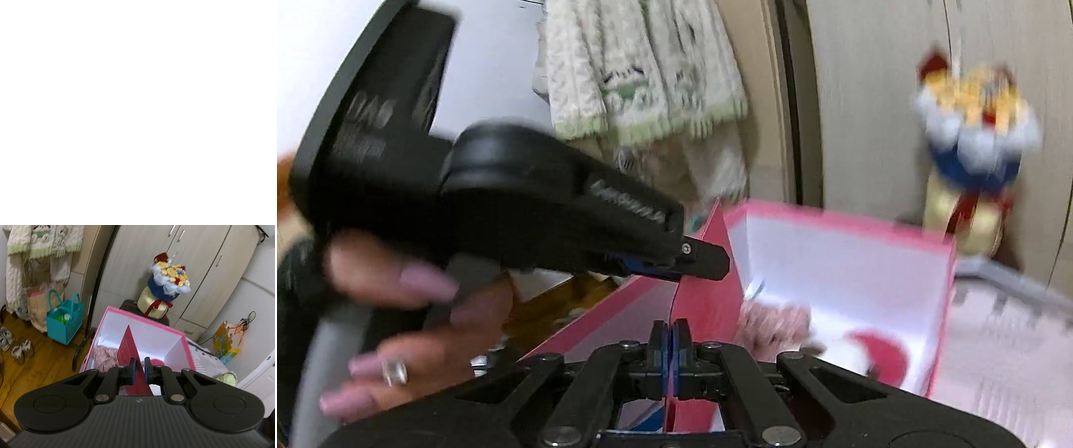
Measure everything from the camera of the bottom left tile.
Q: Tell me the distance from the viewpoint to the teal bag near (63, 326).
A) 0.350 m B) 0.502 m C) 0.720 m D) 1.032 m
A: C
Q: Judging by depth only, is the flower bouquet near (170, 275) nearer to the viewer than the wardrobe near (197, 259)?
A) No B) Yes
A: B
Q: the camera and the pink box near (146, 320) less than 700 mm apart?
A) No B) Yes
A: B
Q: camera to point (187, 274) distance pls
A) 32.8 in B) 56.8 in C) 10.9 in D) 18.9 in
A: A
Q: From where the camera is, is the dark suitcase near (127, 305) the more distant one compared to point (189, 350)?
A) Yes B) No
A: A
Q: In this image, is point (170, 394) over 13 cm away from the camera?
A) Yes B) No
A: B
